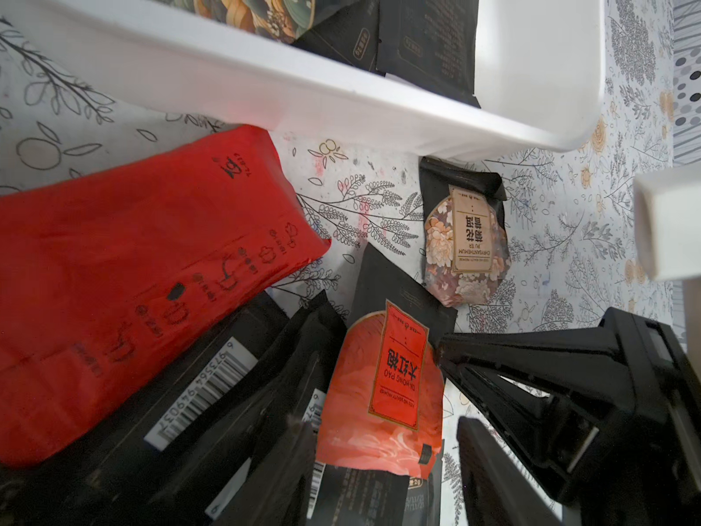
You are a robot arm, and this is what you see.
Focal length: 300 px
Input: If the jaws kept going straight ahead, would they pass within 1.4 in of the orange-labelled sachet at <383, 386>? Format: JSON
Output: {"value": true}
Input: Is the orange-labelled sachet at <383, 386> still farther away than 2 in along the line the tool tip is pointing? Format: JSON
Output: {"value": false}
